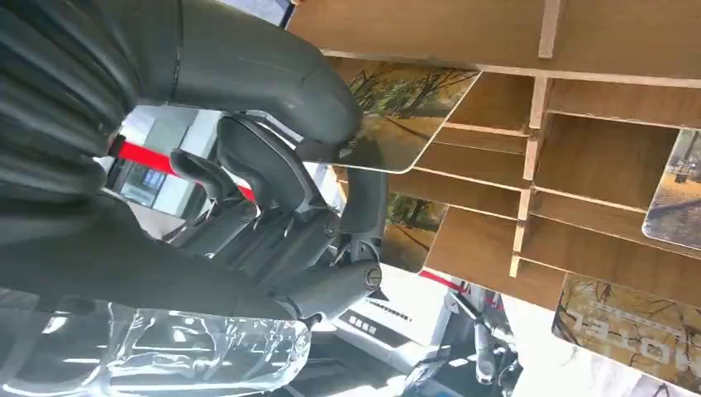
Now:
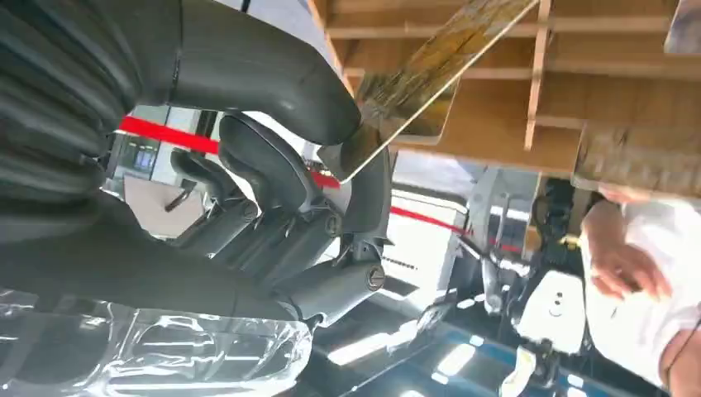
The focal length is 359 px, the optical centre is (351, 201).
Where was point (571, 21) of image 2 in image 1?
[554, 191]
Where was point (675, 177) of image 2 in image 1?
[654, 352]
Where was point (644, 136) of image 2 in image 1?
[624, 299]
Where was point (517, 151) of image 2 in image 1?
[503, 277]
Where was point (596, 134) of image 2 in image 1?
[577, 287]
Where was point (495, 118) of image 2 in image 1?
[484, 239]
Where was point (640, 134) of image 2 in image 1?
[620, 296]
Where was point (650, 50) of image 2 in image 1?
[631, 222]
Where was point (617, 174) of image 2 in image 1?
[595, 336]
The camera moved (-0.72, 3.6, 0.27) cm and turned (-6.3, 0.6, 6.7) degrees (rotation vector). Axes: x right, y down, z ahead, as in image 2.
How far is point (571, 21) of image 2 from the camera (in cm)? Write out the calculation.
In image 1: (554, 191)
Lens distortion: small
Corrected for the turn = (554, 191) rotated by (6.3, -0.6, -6.7) degrees = (547, 128)
Parallax in y = 128 - 21 = 107 px
Pixels from centre = 128 - 201 = -73 px
Depth = (focal length * move down - pixels from centre * move ahead) / parallax = (359 * 3.6 - (-73) * 0.27) / 107 = (1292.4 - (-19.71)) / 107 = 1312.11 / 107 = 12.3 cm
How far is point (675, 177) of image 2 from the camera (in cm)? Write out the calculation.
In image 1: (654, 352)
Lens distortion: small
Corrected for the turn = (654, 352) rotated by (6.3, -0.6, -6.7) degrees = (650, 272)
Parallax in y = 272 - 177 = 95 px
Pixels from centre = 272 - 201 = 71 px
Depth = (focal length * move down - pixels from centre * move ahead) / parallax = (359 * 3.6 - 71 * 0.27) / 95 = (1292.4 - 19.17) / 95 = 1273.23 / 95 = 13.4 cm
